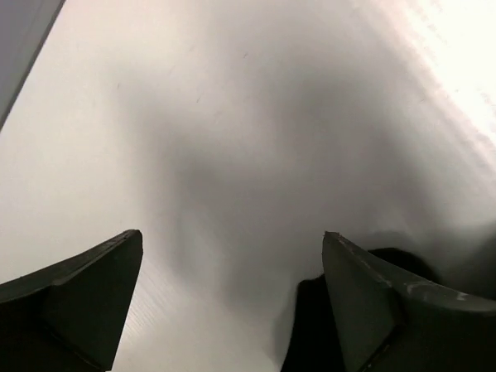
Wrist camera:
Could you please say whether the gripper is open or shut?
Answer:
The gripper is open.
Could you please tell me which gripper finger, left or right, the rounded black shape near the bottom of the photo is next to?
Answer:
The rounded black shape is next to the right gripper finger.
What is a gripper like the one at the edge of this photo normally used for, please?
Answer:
Grasping and holding objects.
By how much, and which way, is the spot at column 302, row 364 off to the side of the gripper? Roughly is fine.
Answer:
About 43 millimetres right.
